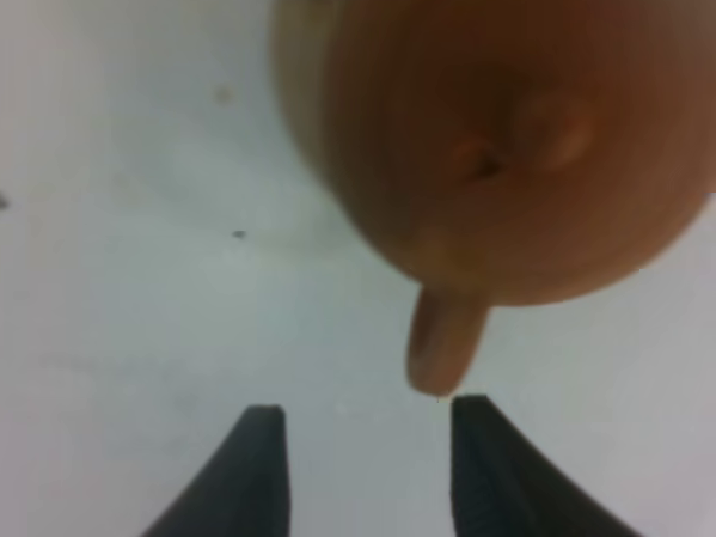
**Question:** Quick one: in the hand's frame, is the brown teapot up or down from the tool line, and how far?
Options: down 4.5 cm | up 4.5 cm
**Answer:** up 4.5 cm

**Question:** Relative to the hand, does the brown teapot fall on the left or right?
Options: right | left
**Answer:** right

